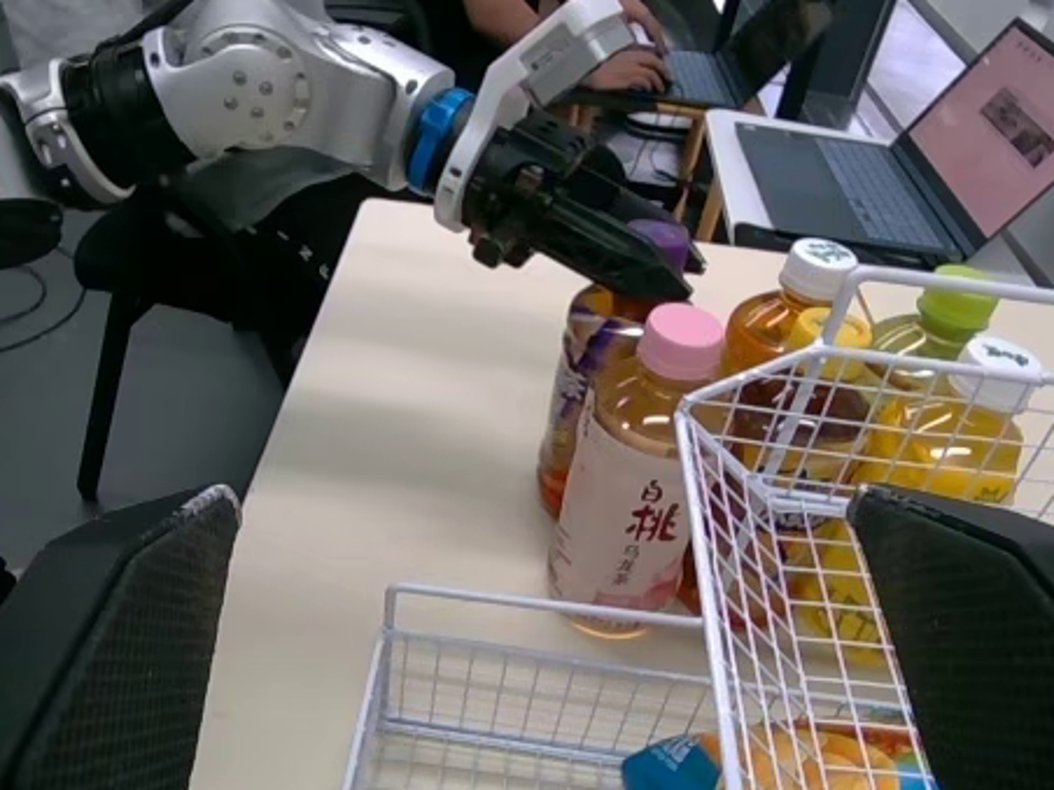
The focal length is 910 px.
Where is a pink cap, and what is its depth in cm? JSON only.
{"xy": [682, 336], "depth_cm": 35.3}
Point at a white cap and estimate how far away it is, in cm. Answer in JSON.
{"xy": [817, 262], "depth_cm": 41.0}
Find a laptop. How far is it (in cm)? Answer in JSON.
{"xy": [926, 196], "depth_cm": 127.0}
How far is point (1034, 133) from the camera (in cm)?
117.6
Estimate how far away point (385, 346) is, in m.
0.60
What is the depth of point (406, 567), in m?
0.45
